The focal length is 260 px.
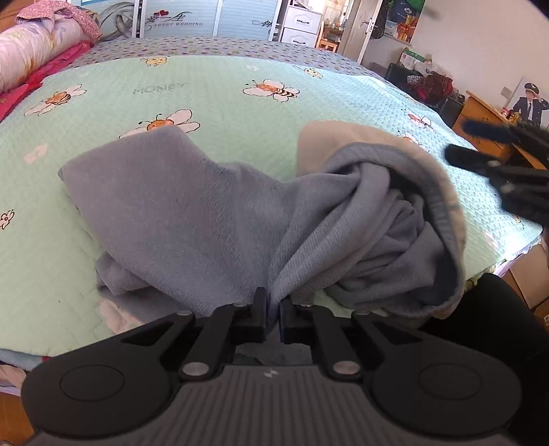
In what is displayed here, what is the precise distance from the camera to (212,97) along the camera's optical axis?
46.2cm

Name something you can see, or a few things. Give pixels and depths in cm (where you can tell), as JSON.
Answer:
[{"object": "grey-blue garment", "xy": [192, 213], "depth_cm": 15.3}, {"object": "red cloth", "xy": [51, 69]}, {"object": "green bee-print bedspread", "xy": [213, 92], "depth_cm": 48.3}, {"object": "wooden desk", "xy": [487, 116]}]

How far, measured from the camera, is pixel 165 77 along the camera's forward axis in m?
0.517

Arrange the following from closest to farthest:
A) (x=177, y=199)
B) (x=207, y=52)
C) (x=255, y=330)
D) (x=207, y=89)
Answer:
(x=255, y=330)
(x=177, y=199)
(x=207, y=89)
(x=207, y=52)

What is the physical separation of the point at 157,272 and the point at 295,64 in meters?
1.032

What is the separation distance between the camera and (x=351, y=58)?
7.573ft

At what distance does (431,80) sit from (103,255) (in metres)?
2.230

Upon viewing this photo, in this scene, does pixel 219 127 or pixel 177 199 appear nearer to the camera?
pixel 177 199

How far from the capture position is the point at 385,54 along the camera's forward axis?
2.137 m

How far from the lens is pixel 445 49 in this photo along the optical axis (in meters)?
1.458

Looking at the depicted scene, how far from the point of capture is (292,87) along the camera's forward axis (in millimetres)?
605

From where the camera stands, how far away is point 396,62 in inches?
76.47

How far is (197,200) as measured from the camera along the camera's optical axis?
6.11 inches

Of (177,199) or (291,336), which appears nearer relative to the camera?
(291,336)

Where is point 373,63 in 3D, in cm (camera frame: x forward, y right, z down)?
(229.6, 117.5, -193.8)

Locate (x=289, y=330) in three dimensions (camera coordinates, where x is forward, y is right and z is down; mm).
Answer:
(90, 7, 36)

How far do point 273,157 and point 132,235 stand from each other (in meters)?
0.247

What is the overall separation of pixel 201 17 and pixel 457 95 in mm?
2216
